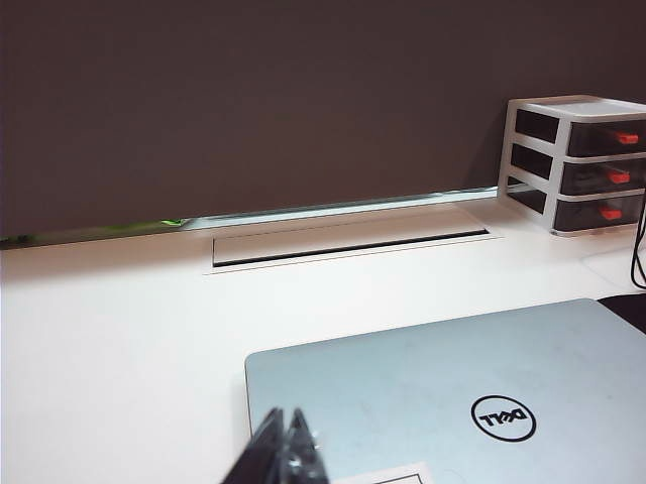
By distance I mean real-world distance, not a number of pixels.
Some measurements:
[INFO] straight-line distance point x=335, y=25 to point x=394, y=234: 283 millimeters
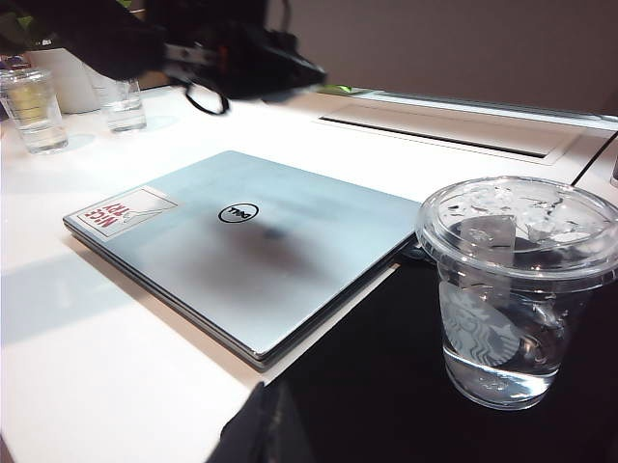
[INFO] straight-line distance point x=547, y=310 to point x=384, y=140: 474 millimeters
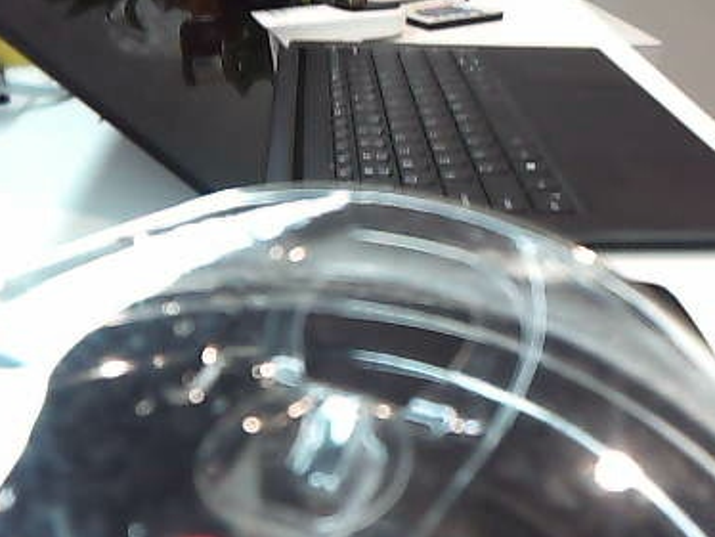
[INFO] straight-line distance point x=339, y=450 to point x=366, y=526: 26 millimeters
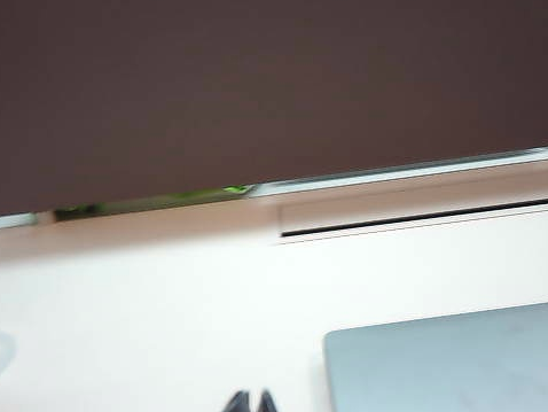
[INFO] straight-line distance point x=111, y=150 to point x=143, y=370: 344 millimeters
